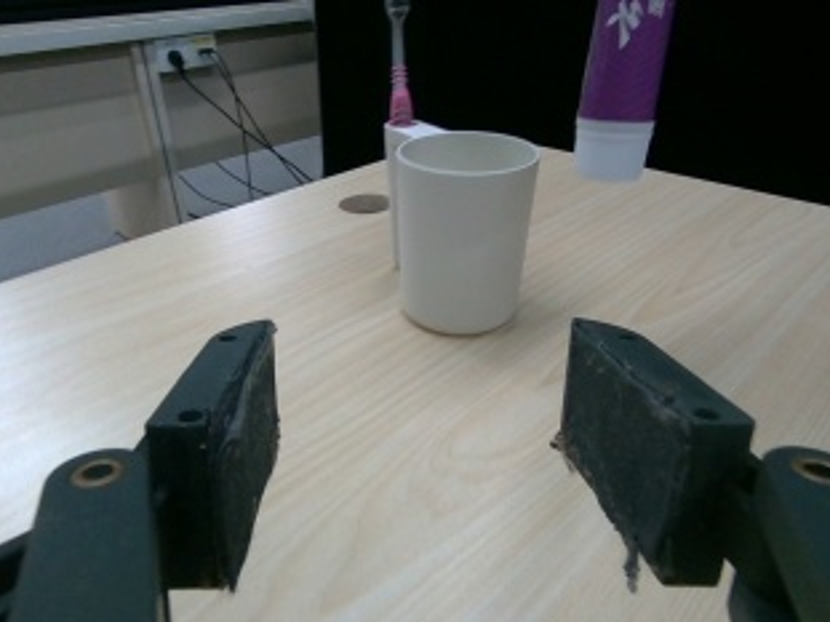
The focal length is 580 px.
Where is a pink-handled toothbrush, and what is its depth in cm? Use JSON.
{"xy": [398, 73], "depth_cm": 35.1}
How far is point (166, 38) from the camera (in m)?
1.43
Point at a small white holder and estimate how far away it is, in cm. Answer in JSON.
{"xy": [412, 129], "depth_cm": 34.8}
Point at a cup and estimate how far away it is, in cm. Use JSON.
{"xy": [465, 228], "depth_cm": 29.1}
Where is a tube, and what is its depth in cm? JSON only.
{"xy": [623, 81], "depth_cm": 21.5}
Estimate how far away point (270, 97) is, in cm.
172.3
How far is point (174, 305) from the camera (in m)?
0.37
